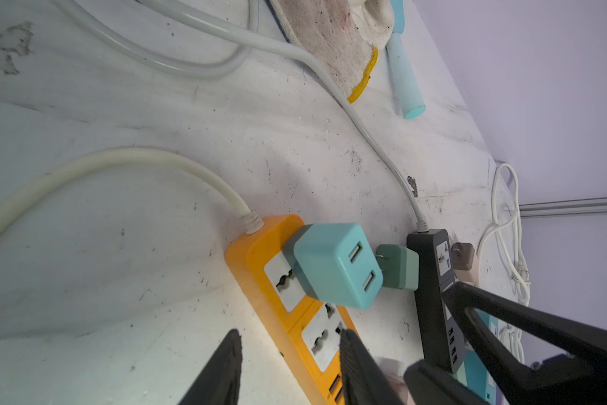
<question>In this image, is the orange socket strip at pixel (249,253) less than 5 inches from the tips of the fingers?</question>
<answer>Yes.</answer>
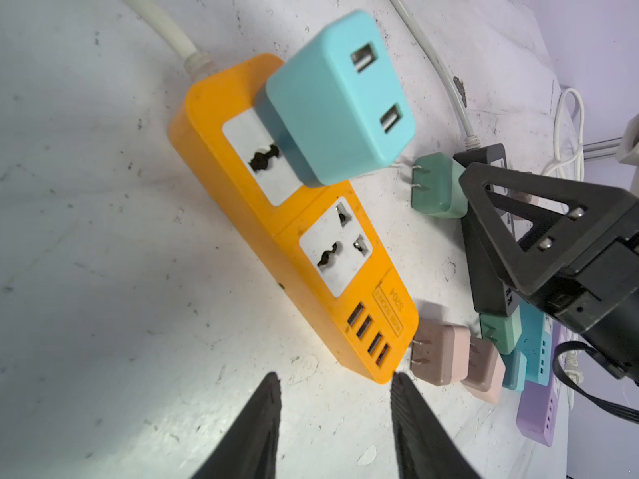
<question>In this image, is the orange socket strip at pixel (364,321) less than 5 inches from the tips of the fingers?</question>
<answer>Yes.</answer>
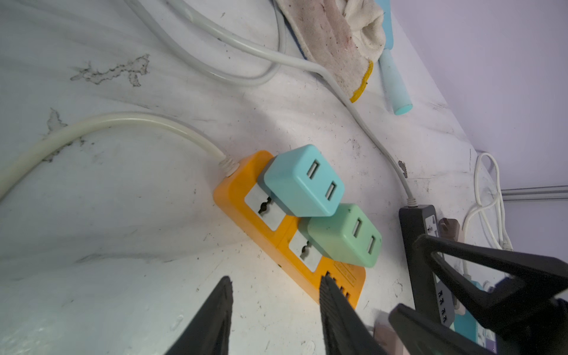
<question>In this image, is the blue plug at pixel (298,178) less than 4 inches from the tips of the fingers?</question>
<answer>Yes.</answer>
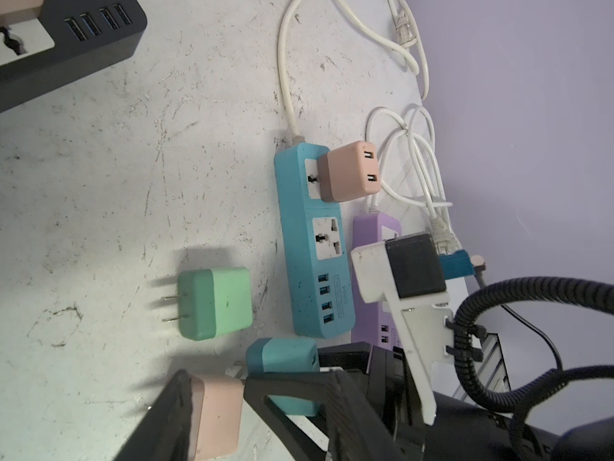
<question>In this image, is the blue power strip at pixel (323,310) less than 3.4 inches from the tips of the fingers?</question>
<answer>No.</answer>
